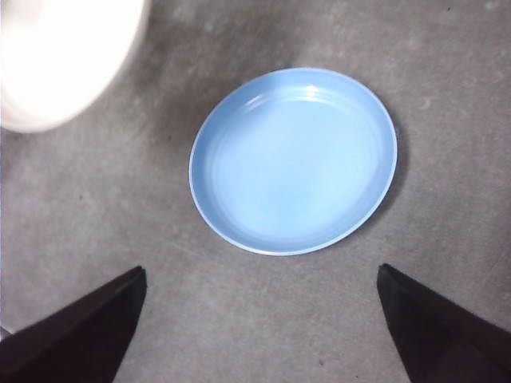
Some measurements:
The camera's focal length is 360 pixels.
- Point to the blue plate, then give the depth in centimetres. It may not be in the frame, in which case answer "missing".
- <294, 159>, 36.2 centimetres
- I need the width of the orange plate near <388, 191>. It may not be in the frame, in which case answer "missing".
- missing
